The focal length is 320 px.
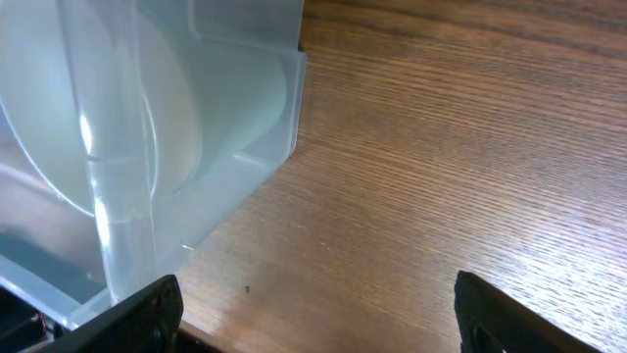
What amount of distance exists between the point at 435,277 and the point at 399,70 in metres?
0.127

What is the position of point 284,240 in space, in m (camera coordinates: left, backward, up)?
(0.019, -0.236, -0.048)

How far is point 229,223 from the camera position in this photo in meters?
0.253

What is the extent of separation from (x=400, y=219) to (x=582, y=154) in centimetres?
9.3

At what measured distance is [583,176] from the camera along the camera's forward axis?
14.9cm

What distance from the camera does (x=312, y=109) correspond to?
19.3 cm

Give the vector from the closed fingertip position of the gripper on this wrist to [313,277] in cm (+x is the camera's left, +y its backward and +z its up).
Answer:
(-0.3, -14.2, -4.2)

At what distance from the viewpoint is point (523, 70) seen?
145 mm

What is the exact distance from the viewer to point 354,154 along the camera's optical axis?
19.2 centimetres

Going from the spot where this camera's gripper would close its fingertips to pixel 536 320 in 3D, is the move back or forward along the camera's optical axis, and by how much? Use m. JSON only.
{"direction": "back", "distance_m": 0.031}

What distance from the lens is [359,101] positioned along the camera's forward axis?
0.180 m

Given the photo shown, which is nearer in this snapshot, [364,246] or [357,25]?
[357,25]

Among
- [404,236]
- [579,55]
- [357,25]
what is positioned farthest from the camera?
[404,236]

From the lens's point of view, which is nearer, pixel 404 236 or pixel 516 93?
pixel 516 93

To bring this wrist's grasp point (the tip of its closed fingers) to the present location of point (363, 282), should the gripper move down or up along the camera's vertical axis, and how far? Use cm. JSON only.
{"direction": "down", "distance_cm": 4.0}

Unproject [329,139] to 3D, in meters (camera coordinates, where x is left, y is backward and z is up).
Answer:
(-0.012, -0.195, 0.022)

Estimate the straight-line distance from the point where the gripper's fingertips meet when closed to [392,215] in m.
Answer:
0.113

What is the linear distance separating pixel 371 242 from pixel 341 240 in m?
0.021

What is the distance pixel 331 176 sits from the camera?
0.203 m

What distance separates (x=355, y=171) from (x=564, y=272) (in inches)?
4.84

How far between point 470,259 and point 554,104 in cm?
9.3

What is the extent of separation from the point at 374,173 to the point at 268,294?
143 mm

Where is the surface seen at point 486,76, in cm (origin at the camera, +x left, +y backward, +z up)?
(-8.4, -15.1, 4.7)

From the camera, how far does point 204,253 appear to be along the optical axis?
278 mm

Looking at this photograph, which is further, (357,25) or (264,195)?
(264,195)

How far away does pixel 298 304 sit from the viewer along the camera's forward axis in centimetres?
25.3

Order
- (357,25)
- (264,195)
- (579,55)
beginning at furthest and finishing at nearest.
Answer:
(264,195)
(357,25)
(579,55)
